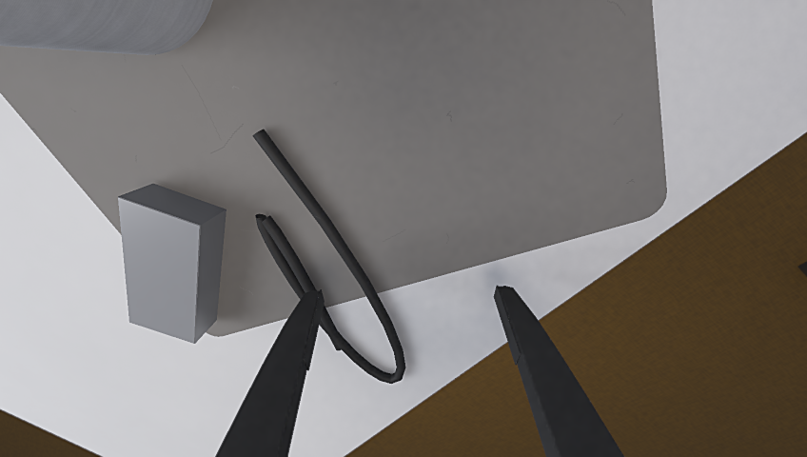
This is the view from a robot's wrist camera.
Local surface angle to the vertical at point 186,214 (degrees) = 1
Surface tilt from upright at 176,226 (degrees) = 90
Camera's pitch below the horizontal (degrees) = 63
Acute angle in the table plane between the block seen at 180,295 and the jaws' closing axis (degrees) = 70
